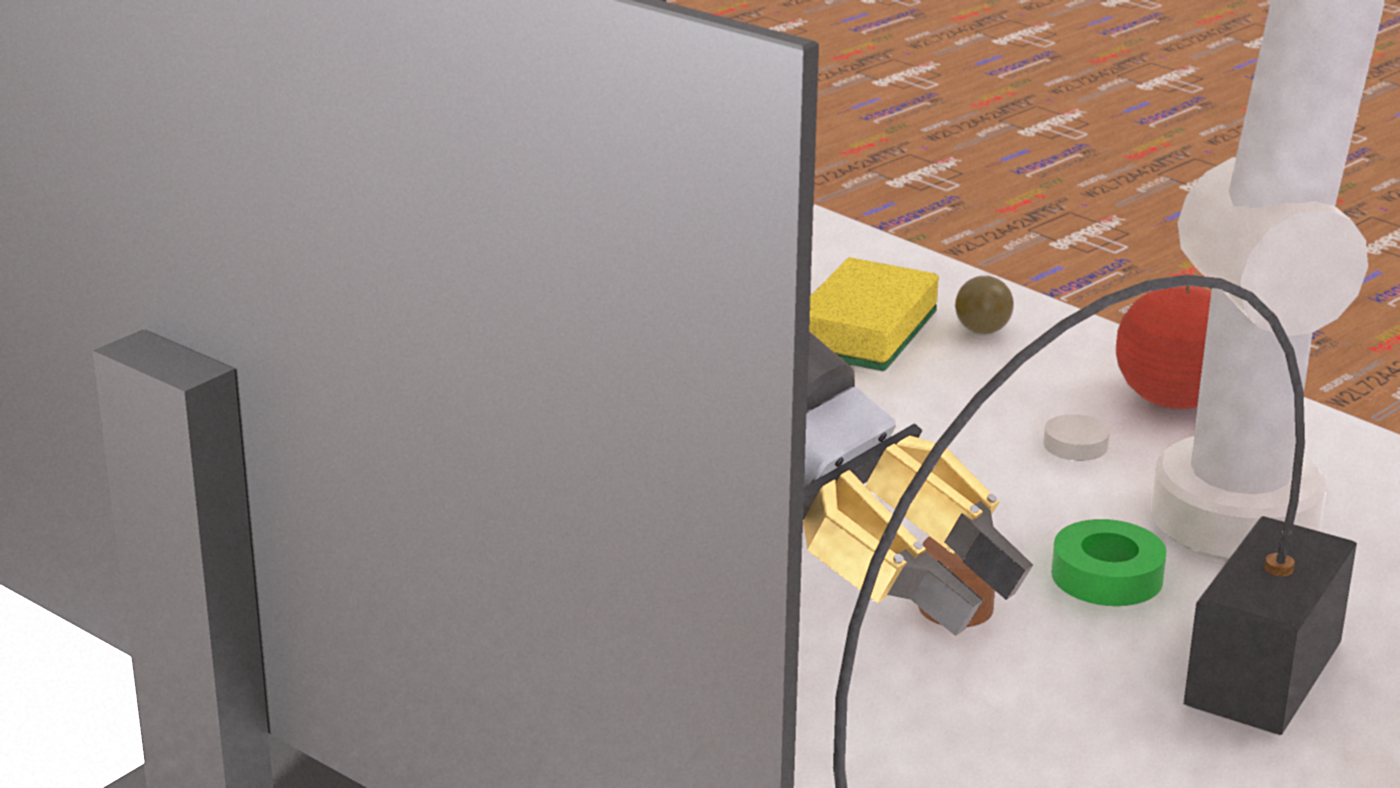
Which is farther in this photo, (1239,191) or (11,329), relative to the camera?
(1239,191)

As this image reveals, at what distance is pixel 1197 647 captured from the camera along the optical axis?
1179mm

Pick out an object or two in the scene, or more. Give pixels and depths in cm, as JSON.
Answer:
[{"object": "sponge", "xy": [872, 310], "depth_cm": 154.8}]

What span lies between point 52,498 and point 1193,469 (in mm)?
650

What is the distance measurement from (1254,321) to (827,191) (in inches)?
85.99

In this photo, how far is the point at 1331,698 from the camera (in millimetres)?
1206

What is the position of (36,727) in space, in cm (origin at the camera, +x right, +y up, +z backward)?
(-33.3, -16.7, -117.4)

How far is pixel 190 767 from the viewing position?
991mm

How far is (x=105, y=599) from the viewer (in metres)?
1.039

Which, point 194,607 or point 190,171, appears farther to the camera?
point 194,607

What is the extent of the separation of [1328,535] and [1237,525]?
3.58 inches

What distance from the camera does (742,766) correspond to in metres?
0.807

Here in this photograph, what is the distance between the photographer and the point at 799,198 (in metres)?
0.698

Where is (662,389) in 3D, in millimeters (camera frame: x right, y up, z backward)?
(-12, 1, -764)

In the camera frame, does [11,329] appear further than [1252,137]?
No

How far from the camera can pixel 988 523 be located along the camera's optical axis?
42.00 inches

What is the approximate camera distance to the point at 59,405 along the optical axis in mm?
1004

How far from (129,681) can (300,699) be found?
0.276 m
